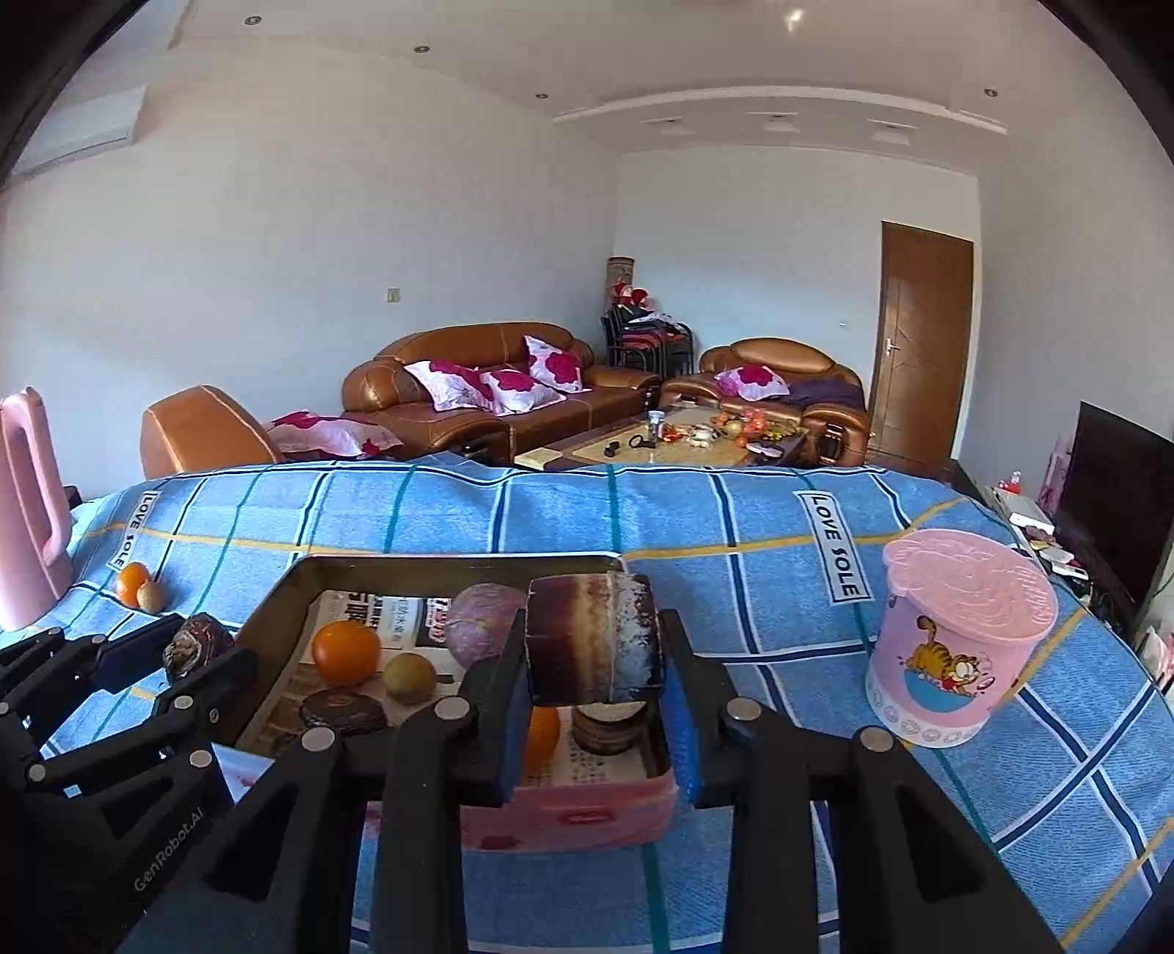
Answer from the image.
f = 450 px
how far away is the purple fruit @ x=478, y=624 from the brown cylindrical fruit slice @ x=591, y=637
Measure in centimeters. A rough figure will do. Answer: 12
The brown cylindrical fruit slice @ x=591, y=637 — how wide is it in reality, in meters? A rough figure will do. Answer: 0.03
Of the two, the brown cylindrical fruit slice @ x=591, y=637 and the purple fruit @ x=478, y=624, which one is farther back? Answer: purple fruit
